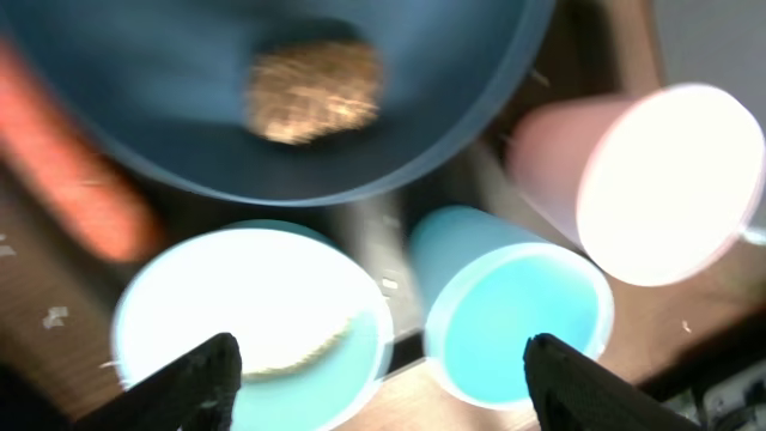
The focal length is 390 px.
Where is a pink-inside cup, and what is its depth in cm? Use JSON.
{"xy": [637, 169], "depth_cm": 14.3}
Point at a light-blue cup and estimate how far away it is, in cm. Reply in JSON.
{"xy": [511, 289], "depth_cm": 20.1}
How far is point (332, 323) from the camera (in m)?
0.23
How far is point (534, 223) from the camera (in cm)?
23.7
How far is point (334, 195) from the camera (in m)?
0.16
